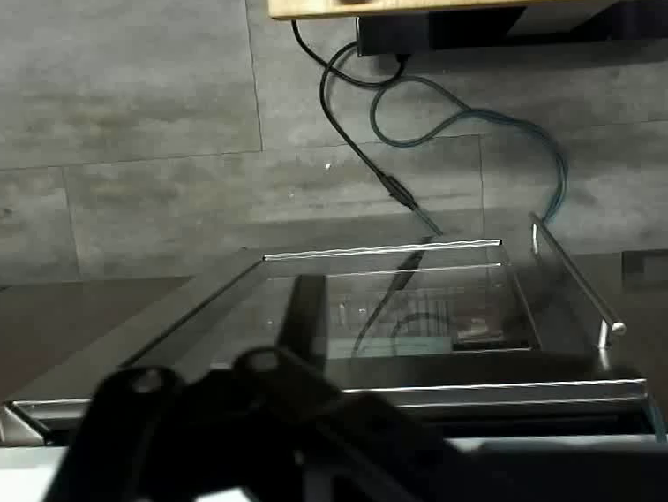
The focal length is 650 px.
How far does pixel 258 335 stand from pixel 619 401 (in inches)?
15.58

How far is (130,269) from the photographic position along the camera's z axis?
54.33 inches

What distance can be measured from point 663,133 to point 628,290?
1.586ft

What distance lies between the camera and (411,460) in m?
0.09

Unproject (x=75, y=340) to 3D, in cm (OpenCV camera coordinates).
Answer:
(-33.2, 11.5, 86.4)

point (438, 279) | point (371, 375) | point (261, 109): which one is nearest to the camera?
point (371, 375)

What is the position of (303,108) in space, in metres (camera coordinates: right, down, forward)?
(-0.056, -0.274, 1.242)

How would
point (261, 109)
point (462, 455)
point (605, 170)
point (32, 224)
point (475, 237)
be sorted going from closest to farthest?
point (462, 455), point (475, 237), point (605, 170), point (261, 109), point (32, 224)

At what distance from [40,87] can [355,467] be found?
142.5 cm

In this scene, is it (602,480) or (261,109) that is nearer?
(602,480)

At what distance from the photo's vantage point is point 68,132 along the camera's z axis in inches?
52.85

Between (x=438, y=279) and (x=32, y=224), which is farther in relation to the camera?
(x=32, y=224)

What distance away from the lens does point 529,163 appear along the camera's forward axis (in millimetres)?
1190

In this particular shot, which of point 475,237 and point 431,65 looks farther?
point 431,65

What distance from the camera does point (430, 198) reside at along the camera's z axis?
1236 millimetres

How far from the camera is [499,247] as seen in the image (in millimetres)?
974

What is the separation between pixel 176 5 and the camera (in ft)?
4.09

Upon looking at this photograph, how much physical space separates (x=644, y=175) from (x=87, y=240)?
43.81 inches

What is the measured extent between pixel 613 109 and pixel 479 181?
274 millimetres

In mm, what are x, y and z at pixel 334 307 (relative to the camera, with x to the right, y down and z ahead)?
(2, 69, 807)

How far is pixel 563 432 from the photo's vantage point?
545 millimetres

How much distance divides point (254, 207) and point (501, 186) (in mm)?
485

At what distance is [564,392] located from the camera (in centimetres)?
55.2
